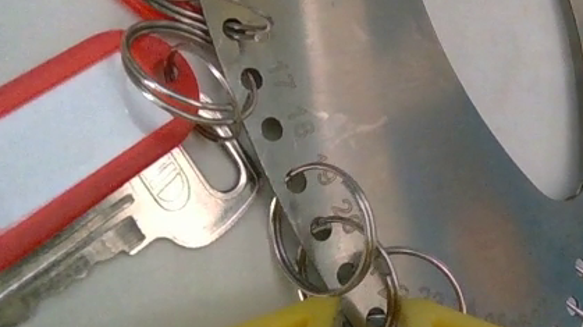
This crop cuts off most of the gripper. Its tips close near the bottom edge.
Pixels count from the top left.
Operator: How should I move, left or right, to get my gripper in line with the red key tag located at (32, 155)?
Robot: Going by the photo, left.
